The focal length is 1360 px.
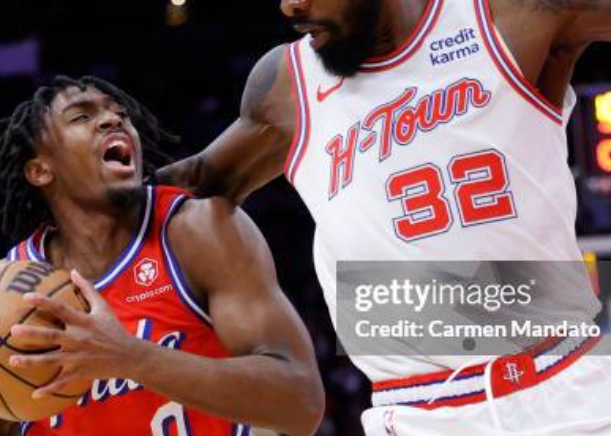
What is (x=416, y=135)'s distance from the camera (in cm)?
293

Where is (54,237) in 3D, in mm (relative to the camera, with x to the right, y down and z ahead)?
(-684, 54, 3697)

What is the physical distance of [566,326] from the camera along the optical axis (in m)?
2.89

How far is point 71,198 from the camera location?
3591 millimetres

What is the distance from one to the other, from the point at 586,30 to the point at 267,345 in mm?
1048

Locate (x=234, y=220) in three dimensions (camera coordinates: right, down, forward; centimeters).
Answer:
(-18, 1, 345)

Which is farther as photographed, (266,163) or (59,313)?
(266,163)

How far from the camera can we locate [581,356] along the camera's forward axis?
112 inches

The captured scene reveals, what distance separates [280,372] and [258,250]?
36 centimetres

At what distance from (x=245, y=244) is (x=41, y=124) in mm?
702

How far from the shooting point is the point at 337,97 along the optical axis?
122 inches

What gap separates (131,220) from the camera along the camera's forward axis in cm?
355

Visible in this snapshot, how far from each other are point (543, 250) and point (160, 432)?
43.3 inches

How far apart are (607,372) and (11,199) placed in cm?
175

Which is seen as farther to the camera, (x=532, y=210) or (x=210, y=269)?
(x=210, y=269)

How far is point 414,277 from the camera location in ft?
9.52

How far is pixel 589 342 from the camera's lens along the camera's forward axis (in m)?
2.89

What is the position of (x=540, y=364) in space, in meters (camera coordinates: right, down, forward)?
(0.48, 0.30, 2.83)

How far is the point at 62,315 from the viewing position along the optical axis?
9.38 feet

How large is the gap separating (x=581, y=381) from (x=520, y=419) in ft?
0.50

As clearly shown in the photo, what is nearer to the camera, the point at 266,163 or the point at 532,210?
the point at 532,210
